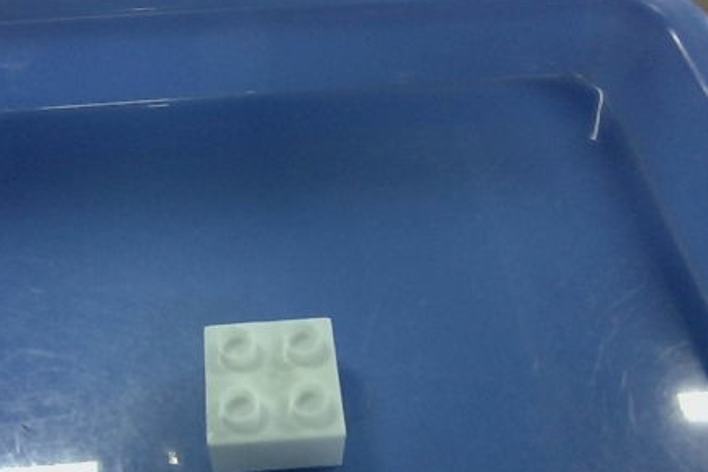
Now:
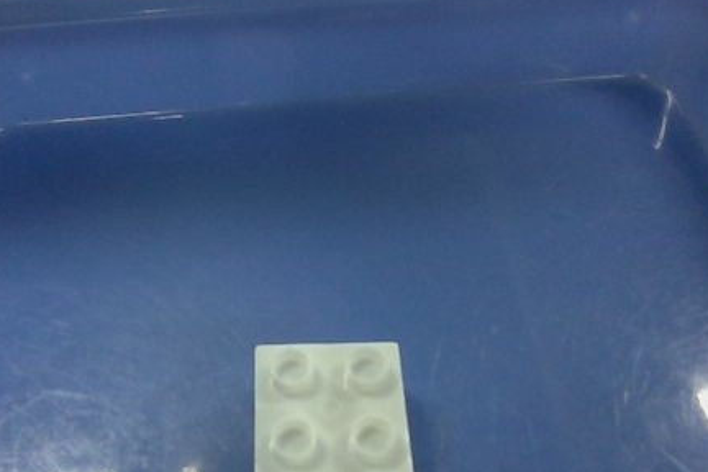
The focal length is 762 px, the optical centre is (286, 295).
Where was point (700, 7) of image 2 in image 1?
[629, 13]
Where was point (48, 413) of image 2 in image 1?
[22, 370]
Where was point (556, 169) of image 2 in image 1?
[493, 160]
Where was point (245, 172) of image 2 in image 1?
[209, 159]
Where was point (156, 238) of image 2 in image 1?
[125, 217]
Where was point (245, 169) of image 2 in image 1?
[209, 156]
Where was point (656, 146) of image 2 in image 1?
[591, 139]
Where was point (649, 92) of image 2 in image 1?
[584, 90]
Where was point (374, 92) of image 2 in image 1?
[331, 87]
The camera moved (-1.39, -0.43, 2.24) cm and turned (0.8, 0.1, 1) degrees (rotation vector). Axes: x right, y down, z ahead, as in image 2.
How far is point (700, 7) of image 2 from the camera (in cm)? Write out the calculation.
In image 1: (629, 13)
Lens distortion: small
Corrected for the turn = (629, 13) rotated by (-0.8, -0.1, -1) degrees = (621, 19)
Shift in x = 621 - 700 = -79 px
Pixels from centre = 621 - 286 = 335 px
Depth = (focal length * move right - pixels from centre * move ahead) / shift = (762 * (-1.39) - 335 * 2.24) / (-79) = (-1059.18 - 750.4) / (-79) = -1809.58 / (-79) = 22.9 cm
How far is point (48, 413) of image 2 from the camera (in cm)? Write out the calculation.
In image 1: (22, 370)
Lens distortion: small
Corrected for the turn = (22, 370) rotated by (-0.8, -0.1, -1) degrees = (22, 385)
Shift in y = 385 - 413 = -28 px
Pixels from centre = 385 - 295 = 90 px
Depth = (focal length * move down - pixels from centre * move ahead) / shift = (762 * (-0.43) - 90 * 2.24) / (-28) = (-327.66 - 201.6) / (-28) = -529.26 / (-28) = 18.9 cm
